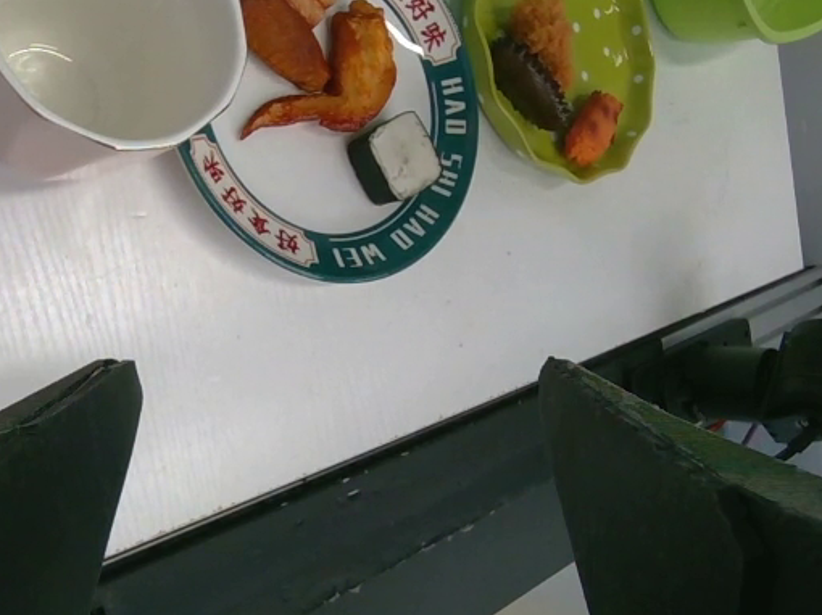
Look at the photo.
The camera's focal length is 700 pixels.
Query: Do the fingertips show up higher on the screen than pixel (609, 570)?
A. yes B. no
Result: A
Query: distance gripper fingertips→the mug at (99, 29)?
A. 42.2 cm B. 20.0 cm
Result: B
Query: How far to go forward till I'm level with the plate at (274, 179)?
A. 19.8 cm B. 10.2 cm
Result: A
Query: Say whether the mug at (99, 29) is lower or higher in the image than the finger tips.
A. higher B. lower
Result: A
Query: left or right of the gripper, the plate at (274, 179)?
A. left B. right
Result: A
